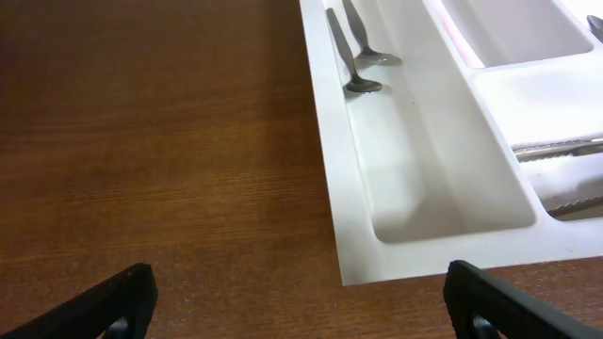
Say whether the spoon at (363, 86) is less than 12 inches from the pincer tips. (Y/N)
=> Y
